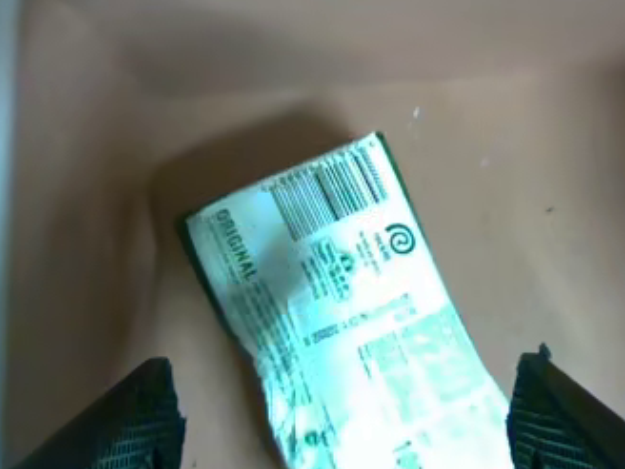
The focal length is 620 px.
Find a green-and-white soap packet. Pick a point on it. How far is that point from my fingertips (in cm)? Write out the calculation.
Where the fingertips would meet: pixel (342, 389), depth: about 9.5 cm
Green-and-white soap packet: pixel (340, 325), depth: about 14.5 cm
Ahead = object depth - fingertip depth = 14.5 - 9.5 = 5.0 cm
Right of the fingertips: about -0.1 cm
Down from the fingertips: about 0.2 cm
Total distance = sqrt(ahead^2 + right^2 + down^2) = sqrt(5.0^2 + (-0.1)^2 + 0.2^2) = 5.0 cm
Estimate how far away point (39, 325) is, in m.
0.108
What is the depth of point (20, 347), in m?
0.100
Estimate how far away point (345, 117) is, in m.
0.185
